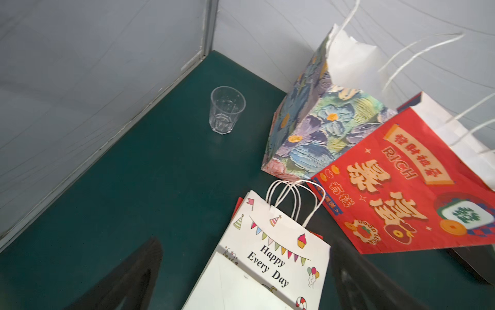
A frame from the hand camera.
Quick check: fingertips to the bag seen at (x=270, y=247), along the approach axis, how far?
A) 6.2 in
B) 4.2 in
A
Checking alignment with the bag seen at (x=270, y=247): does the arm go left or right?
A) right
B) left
A
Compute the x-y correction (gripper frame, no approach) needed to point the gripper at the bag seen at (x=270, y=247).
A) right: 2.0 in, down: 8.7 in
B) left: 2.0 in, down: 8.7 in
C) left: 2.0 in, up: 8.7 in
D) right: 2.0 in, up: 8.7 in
A
